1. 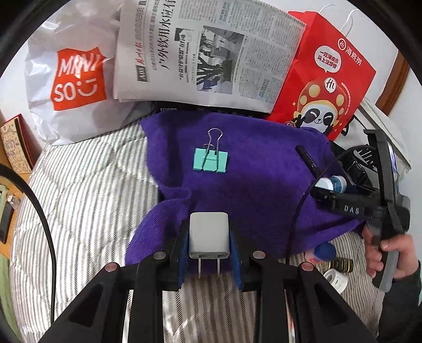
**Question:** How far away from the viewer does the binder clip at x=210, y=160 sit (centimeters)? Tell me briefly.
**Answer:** Approximately 20.2 centimetres.

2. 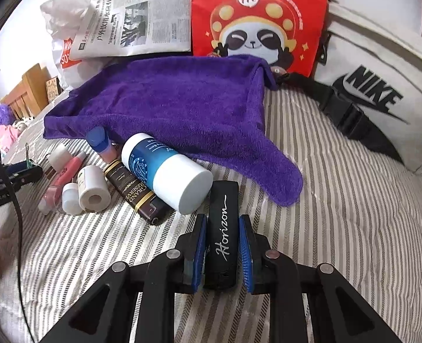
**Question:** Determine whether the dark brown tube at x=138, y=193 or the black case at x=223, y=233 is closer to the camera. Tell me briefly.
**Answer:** The black case is closer to the camera.

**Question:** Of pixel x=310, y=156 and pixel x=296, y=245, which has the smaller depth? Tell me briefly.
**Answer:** Should be pixel x=296, y=245.

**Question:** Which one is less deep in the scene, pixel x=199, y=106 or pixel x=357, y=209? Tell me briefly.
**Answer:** Pixel x=357, y=209 sits closer.

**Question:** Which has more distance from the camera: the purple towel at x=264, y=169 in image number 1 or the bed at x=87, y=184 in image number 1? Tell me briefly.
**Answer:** It's the purple towel.

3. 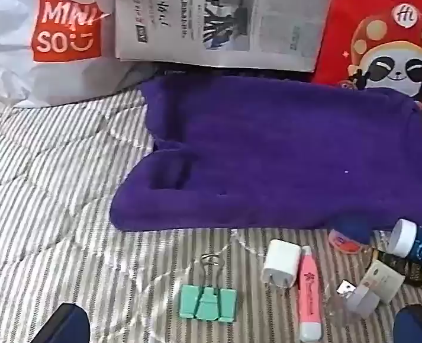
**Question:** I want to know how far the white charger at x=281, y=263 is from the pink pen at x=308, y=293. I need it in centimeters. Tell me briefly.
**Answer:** Straight line: 3.3 centimetres.

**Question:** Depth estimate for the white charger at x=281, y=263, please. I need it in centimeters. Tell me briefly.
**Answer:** Close to 27.4 centimetres.

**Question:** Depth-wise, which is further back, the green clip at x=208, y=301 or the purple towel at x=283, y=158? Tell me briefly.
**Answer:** the purple towel

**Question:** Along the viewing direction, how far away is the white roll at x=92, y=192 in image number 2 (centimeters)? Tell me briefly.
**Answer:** It's about 11.9 centimetres away.

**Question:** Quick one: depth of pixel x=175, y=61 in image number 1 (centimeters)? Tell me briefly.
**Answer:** Roughly 15.7 centimetres from the viewpoint.

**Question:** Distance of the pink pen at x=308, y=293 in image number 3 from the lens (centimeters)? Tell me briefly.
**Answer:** The camera is 26.8 centimetres from the pink pen at x=308, y=293 in image number 3.

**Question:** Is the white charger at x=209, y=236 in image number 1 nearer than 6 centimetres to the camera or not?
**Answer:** no

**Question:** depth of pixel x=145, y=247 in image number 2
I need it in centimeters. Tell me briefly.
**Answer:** It's roughly 11.4 centimetres from the lens.

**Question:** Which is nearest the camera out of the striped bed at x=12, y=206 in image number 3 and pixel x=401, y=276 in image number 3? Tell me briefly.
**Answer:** Pixel x=401, y=276 in image number 3, I think.

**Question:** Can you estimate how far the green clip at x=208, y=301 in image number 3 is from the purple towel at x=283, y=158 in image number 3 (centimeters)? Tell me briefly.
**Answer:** About 19.2 centimetres, straight-line.

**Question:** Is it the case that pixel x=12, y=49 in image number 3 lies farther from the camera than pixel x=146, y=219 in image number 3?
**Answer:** yes

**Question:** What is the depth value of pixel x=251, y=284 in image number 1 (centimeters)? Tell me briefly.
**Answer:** Somewhere near 6.2 centimetres.

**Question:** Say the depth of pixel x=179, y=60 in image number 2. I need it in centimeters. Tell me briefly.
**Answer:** Around 28.1 centimetres.

